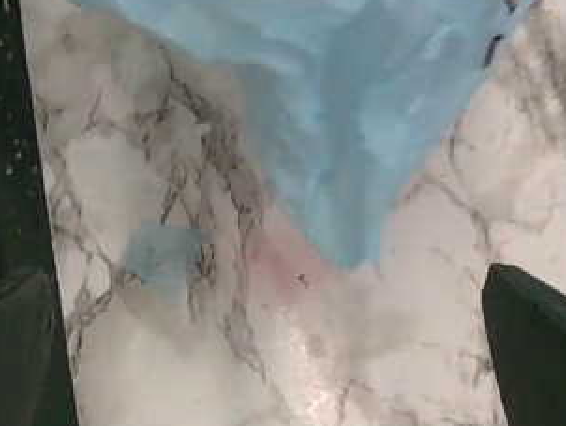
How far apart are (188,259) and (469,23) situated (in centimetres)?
18.4

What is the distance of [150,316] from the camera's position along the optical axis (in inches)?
12.85

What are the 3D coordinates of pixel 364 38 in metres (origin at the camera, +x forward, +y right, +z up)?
(0.185, 0.021, 0.044)

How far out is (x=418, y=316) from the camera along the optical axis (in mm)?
345

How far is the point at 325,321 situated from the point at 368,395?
39mm

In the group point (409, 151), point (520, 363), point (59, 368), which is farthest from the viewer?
point (59, 368)

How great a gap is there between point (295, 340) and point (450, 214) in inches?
3.74

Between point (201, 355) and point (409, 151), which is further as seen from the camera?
point (201, 355)

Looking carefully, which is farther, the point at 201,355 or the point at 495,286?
the point at 201,355

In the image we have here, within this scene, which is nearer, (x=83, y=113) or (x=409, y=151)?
(x=409, y=151)

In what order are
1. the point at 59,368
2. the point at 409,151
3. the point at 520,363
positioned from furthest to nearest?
the point at 59,368
the point at 409,151
the point at 520,363

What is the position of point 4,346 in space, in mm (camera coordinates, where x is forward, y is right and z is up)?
(125, -47, -22)

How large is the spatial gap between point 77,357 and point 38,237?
55 mm

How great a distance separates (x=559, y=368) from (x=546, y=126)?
11.05 inches

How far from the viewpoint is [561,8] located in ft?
1.211

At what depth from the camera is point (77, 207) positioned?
0.325 m

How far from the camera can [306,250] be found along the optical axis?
33.9cm

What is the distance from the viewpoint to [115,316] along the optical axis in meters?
0.324

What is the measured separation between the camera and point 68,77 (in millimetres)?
329

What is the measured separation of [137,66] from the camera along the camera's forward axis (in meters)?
0.334

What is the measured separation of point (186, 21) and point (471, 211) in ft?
0.667

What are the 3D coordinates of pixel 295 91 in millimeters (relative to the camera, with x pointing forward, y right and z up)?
(206, 3, 34)

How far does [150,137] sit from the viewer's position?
332 mm
